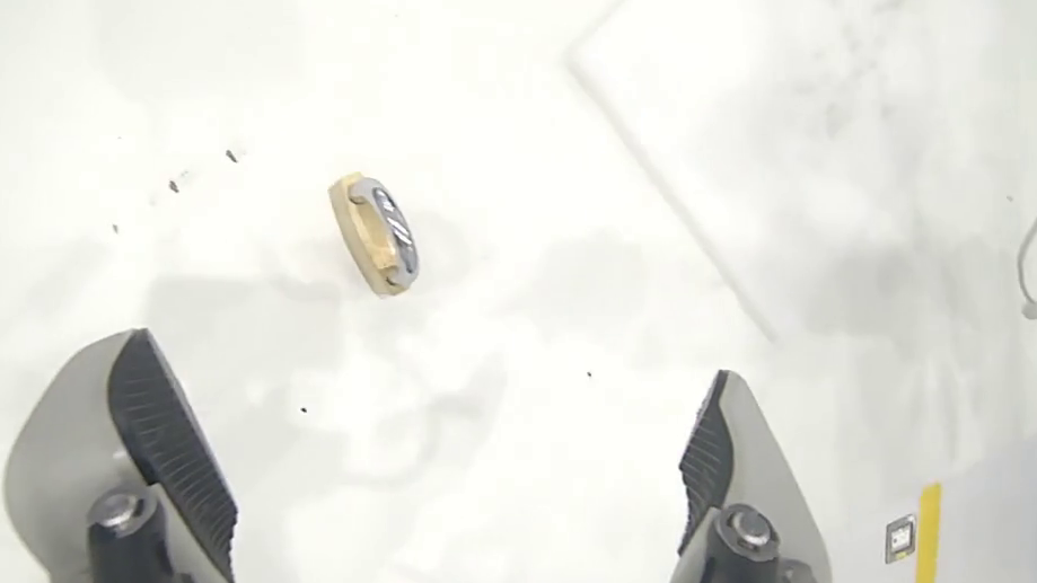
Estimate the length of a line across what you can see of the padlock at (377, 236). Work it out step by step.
Real size ≈ 4.8 cm
Edge pixels: (347, 175), (405, 290)
Apparent size = sqrt((405 - 347)^2 + (290 - 175)^2) = 129 px
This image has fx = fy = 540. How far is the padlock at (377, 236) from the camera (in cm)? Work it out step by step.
Distance from the camera = focal length * real size / apparent size = 540 * 4.8 / 129 = 20.1 cm
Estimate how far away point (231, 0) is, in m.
0.193
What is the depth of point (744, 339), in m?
0.301
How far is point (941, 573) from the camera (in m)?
1.509
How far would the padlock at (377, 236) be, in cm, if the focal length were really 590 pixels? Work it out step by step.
Distance from the camera = focal length * real size / apparent size = 590 * 4.8 / 129 = 22.0 cm
